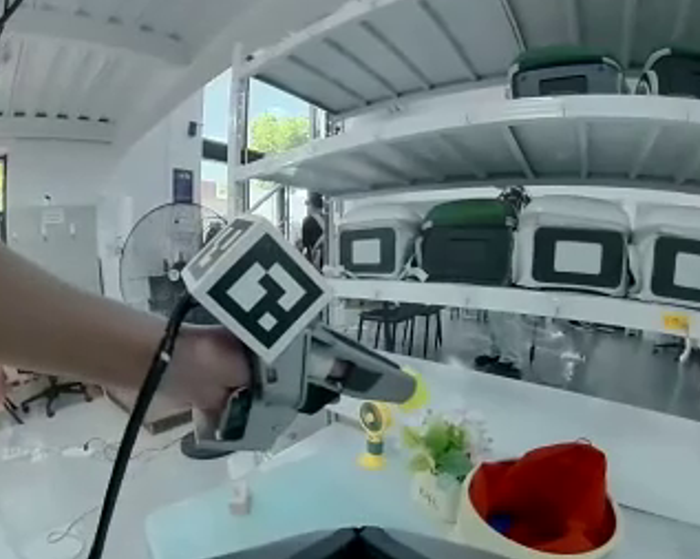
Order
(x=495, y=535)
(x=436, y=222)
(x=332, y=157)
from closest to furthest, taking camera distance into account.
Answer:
(x=495, y=535) → (x=436, y=222) → (x=332, y=157)

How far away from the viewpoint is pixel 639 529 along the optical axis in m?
0.37

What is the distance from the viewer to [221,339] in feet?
0.72

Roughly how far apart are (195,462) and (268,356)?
6.551ft

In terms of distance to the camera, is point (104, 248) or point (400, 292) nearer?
point (400, 292)

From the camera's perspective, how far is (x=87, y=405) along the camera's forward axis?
7.820ft

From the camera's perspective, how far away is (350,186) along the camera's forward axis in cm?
159.7

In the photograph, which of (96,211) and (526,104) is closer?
(526,104)

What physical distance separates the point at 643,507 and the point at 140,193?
16.041ft

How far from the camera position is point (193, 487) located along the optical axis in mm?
1455

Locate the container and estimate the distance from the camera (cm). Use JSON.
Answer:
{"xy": [546, 498], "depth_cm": 30.5}

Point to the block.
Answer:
(416, 396)

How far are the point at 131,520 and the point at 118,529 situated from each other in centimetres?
7.8

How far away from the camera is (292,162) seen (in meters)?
1.09

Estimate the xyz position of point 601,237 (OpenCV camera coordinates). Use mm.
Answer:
(630, -137, 738)

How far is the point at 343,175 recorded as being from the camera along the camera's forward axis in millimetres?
1405

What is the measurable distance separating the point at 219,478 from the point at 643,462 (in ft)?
6.20

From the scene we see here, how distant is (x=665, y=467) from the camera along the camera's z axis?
1.811 feet

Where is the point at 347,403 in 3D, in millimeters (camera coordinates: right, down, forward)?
(-10, 394, 1015)
